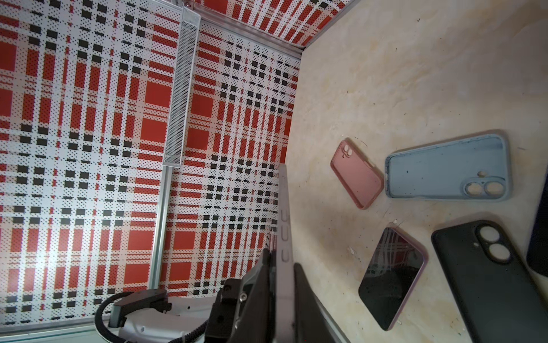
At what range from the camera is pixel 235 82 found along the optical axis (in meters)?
0.744

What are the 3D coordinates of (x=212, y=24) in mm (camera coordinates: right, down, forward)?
(-235, -479, 686)

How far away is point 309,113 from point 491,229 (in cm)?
50.5

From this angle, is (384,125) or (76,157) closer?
(384,125)

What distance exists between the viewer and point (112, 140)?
2.037ft

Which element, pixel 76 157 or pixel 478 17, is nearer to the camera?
pixel 478 17

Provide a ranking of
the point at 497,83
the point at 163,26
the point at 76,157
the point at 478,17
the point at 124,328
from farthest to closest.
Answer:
the point at 163,26
the point at 76,157
the point at 124,328
the point at 478,17
the point at 497,83

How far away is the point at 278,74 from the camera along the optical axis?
80.3cm

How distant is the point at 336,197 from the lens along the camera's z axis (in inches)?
18.46

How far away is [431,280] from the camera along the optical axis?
0.267 meters

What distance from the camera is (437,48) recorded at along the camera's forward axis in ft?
0.974

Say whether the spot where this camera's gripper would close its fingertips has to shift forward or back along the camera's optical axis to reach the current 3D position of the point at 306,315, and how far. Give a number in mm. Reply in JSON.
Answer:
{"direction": "back", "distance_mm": 31}

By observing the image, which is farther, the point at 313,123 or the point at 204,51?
the point at 204,51

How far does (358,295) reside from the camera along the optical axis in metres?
0.374

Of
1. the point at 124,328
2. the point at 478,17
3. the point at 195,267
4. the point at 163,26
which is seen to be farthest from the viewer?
the point at 195,267

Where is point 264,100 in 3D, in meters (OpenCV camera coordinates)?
(-0.056, -0.259, 0.791)

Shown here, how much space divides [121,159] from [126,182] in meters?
0.074

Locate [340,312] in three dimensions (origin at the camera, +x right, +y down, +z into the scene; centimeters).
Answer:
(13.3, 29.0, 41.1)

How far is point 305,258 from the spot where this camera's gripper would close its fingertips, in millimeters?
509

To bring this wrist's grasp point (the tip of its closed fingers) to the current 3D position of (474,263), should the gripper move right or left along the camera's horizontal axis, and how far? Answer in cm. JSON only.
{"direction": "right", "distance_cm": 23.4}

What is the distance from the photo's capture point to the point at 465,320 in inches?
8.97

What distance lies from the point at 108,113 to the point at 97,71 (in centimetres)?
12.1

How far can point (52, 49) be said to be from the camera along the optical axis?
21.79 inches

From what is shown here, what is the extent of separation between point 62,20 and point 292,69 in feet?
2.410

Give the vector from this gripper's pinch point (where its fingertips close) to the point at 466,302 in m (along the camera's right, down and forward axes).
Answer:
(0.226, 0.101, 0.134)

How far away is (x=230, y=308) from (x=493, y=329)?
281mm

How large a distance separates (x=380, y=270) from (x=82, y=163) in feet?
2.793
